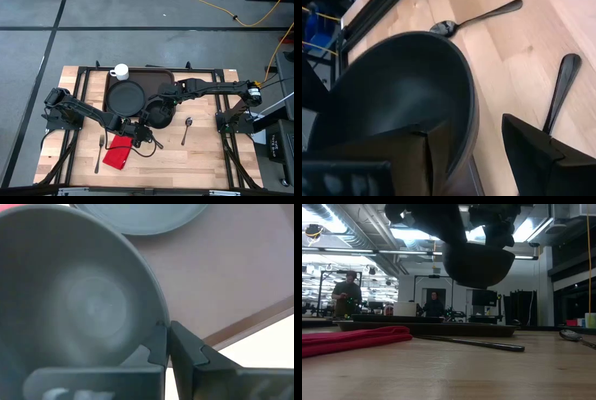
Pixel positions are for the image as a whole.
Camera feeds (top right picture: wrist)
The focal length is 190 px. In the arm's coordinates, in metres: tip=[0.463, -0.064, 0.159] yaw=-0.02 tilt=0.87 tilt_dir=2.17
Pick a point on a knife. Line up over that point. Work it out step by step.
Knife: at (560, 91)
Going straight down, the gripper lands at: (540, 141)
Offset right in the image ≈ 0.033 m
Offset up in the image ≈ 0.059 m
Image right, in the arm's axes = (cos(yaw), sin(yaw)) = (cos(-0.02), sin(-0.02)) = (1.000, -0.020)
Image up, in the arm's axes = (-sin(yaw), cos(yaw)) = (0.020, 1.000)
Move = offset right × image right + offset up × image up = 0.033 × (1.000, -0.020) + 0.059 × (0.020, 1.000) = (0.034, 0.058) m
Goal = tip + move = (0.463, -0.064) + (0.034, 0.058) = (0.497, -0.006) m
Distance to move = √(0.034² + 0.058²) = 0.067 m
Lined up before the move (within 0.02 m)? 0.067 ≥ 0.02, so no
